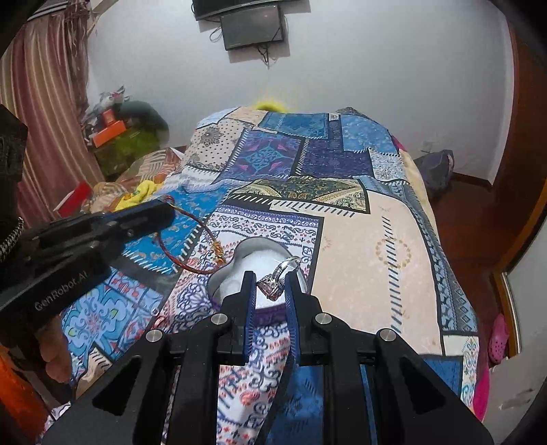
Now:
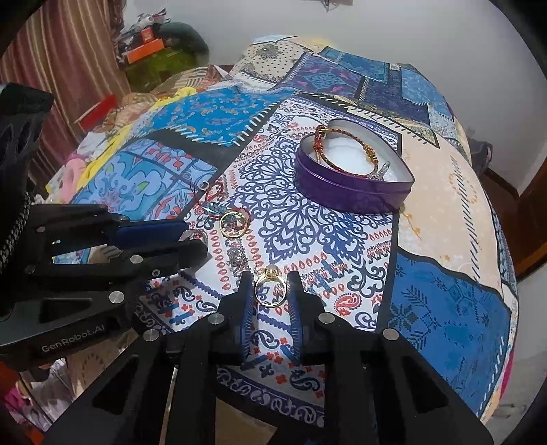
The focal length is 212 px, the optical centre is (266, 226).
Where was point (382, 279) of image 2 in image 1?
[277, 379]
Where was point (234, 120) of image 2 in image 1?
[175, 239]
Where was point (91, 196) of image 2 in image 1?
[80, 315]
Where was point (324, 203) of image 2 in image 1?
hidden
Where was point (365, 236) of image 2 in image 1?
[265, 347]
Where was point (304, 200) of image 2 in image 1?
hidden
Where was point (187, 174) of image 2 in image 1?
[143, 302]
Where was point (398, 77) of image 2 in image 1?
[338, 127]
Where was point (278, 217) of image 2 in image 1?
hidden
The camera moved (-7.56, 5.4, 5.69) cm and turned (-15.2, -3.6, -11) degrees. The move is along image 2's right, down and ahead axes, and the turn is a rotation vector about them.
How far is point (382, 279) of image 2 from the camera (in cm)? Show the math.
Same point in image 1: (277, 379)
Lens distortion: too large to triangulate
Depth by eye ≈ 11.7 cm
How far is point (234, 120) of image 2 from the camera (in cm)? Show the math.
Same point in image 1: (175, 239)
Lens distortion: too large to triangulate
Depth by eye ≈ 25.5 cm
